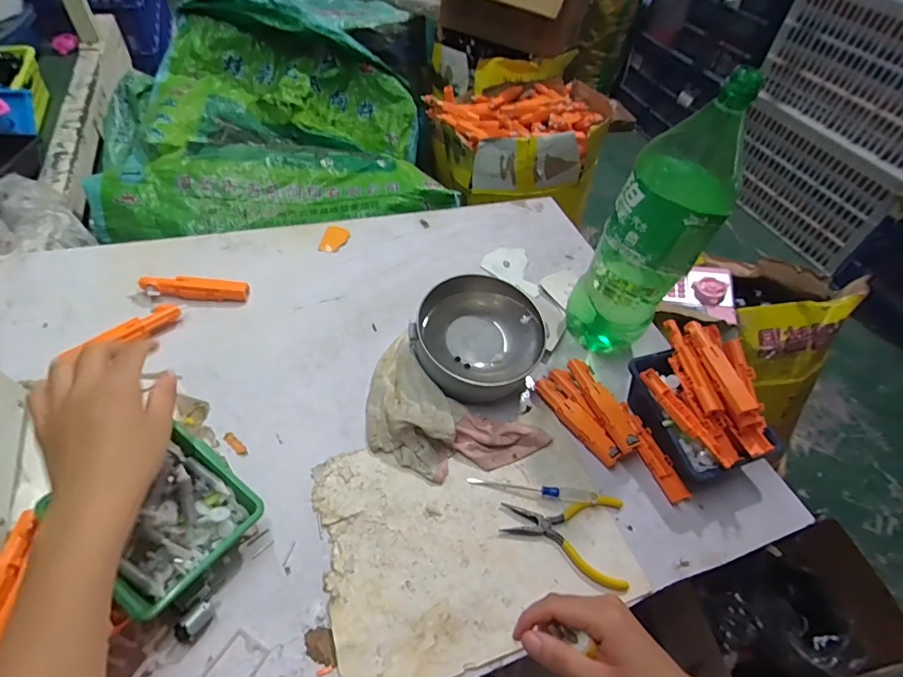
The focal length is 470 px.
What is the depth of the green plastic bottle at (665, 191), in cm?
52.1
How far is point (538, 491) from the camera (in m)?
0.467
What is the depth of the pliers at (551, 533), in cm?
45.1
